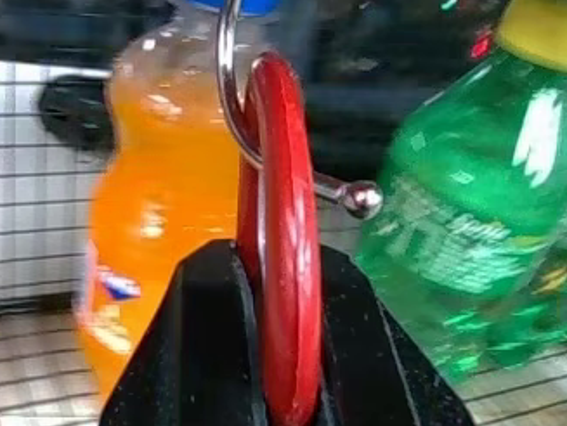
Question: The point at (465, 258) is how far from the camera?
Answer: It's roughly 25.2 cm from the lens.

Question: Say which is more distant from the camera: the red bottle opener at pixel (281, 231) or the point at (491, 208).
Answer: My answer is the point at (491, 208).

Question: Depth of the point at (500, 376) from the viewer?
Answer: Roughly 33.8 cm.

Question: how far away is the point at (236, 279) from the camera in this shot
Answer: Maybe 7.8 cm.

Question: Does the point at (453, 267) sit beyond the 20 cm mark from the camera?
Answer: yep

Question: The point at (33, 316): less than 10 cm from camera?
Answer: nope

